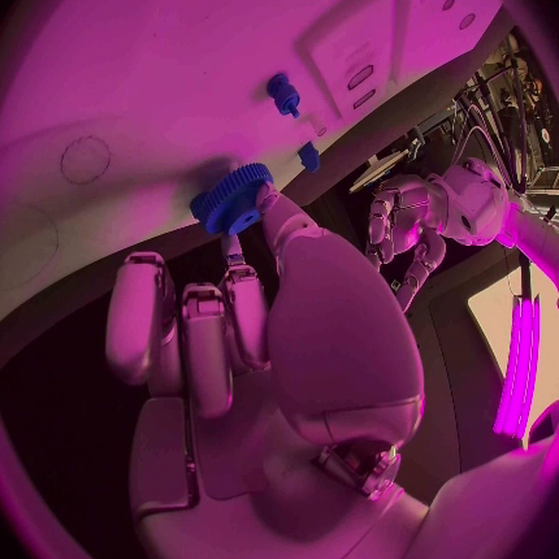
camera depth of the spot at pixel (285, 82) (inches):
2.7
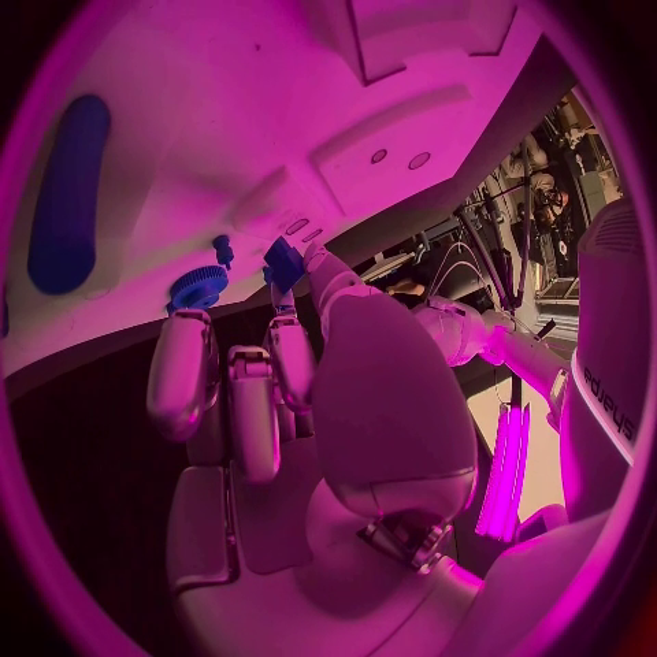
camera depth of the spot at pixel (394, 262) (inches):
54.3
